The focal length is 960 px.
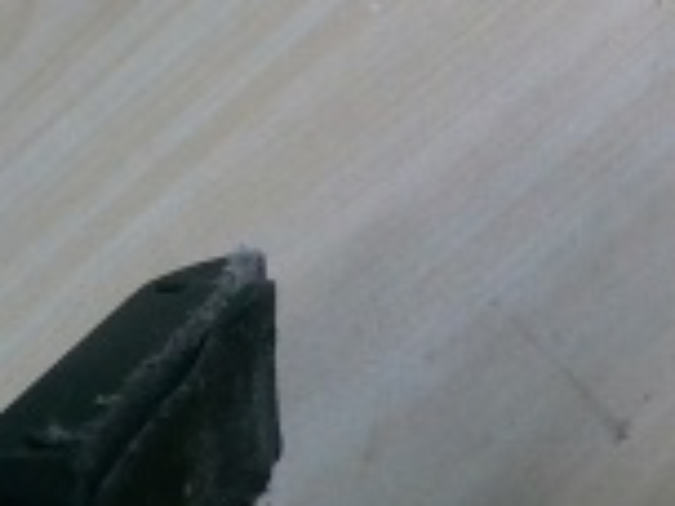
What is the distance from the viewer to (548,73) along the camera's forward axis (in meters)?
0.154

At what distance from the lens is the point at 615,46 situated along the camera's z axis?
0.152 metres

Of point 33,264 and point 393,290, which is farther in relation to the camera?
point 33,264

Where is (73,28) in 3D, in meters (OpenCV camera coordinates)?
(-0.046, -0.040, 0.186)

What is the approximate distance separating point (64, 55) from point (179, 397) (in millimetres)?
120

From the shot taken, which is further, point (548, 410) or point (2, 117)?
point (2, 117)

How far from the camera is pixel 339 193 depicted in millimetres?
157

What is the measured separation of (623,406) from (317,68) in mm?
77

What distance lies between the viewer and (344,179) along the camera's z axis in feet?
0.518

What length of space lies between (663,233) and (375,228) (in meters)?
0.045

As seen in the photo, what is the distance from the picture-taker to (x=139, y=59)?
0.586ft

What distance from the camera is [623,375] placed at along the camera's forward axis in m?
0.133

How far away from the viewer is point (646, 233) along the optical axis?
13.9 centimetres

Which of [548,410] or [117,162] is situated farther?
[117,162]

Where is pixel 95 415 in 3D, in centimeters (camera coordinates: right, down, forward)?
(-1.6, 1.1, 7.2)

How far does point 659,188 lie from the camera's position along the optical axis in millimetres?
141

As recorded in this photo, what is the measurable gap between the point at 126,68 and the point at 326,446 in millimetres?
78

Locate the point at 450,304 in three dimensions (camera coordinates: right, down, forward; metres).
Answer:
(0.017, 0.008, 0.145)

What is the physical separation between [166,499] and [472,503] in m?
0.066

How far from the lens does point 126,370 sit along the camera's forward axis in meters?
0.077
